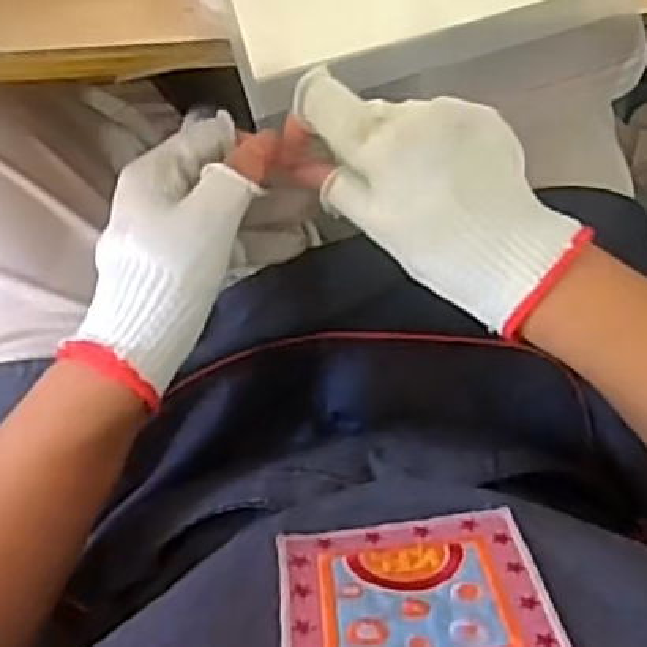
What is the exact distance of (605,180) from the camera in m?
0.55

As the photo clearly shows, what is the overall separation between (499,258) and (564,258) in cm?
2.8

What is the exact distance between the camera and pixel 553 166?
538 millimetres

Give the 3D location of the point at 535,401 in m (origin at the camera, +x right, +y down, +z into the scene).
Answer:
(0.116, 0.041, 0.504)

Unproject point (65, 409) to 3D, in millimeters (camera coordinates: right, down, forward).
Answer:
(-103, 33, 393)

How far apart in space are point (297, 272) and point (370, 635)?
0.26 meters

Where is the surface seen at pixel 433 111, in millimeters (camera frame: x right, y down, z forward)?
(48, -93, 397)

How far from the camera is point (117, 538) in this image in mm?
469

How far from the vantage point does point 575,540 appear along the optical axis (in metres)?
0.32

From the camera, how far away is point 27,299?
1.811 feet

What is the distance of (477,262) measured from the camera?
396mm

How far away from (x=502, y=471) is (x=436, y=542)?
0.417 feet

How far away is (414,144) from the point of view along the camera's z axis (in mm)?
390

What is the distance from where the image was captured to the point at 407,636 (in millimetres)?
280

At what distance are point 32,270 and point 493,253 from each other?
0.949 ft

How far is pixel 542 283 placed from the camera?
389mm

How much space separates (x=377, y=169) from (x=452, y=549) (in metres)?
0.16

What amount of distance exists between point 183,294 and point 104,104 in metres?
0.30
